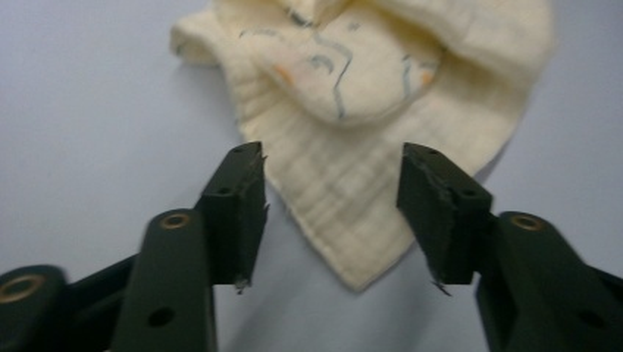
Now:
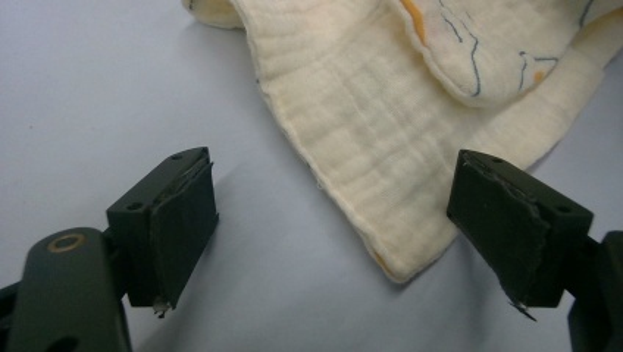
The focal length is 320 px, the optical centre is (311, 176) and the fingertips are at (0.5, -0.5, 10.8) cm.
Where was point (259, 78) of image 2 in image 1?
[238, 119]
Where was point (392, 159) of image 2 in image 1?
[344, 180]
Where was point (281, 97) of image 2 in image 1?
[255, 135]
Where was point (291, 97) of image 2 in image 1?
[262, 134]
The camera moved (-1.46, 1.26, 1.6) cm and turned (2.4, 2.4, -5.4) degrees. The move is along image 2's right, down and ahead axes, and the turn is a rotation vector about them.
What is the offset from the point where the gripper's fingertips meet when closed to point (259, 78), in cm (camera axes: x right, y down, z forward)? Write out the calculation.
Same point in image 1: (238, 119)
Lens distortion: small
Without the rotation = (238, 119) rotated by (-2.4, -2.4, 5.4) degrees = (229, 125)
Shift in y = 125 - 78 = 47 px
Pixels from centre = 125 - 176 = -51 px
Depth = (focal length × move down - pixels from centre × move ahead) / shift = (320 × 1.26 - (-51) × 1.6) / 47 = (403.2 - (-81.6)) / 47 = 484.8 / 47 = 10.3 cm
Right of the camera = (x - centre x) × depth / focal length = (259 - 311) × 10.3 / 320 = -1.7 cm
Down from the camera = (y - centre y) × depth / focal length = (78 - 176) × 10.3 / 320 = -3.2 cm
Offset = (right, down, depth) - fingertips = (-1.7, -3.2, 10.3) - (0.5, -0.5, 10.8) = (-2.2, -2.7, -0.5) cm
Would the fingertips close on that exact spot? no
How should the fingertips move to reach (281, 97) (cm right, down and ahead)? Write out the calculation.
Same point in image 1: (255, 135)
Lens distortion: small
Without the rotation = (255, 135) rotated by (-2.4, -2.4, 5.4) degrees = (245, 143)
Shift in y = 143 - 97 = 46 px
Pixels from centre = 143 - 176 = -33 px
Depth = (focal length × move down - pixels from centre × move ahead) / shift = (320 × 1.26 - (-33) × 1.6) / 46 = (403.2 - (-52.8)) / 46 = 456 / 46 = 9.9 cm
Right of the camera = (x - centre x) × depth / focal length = (281 - 311) × 9.9 / 320 = -0.9 cm
Down from the camera = (y - centre y) × depth / focal length = (97 - 176) × 9.9 / 320 = -2.4 cm
Offset = (right, down, depth) - fingertips = (-0.9, -2.4, 9.9) - (0.5, -0.5, 10.8) = (-1.4, -1.9, -0.9) cm
Would the fingertips close on that exact spot? no
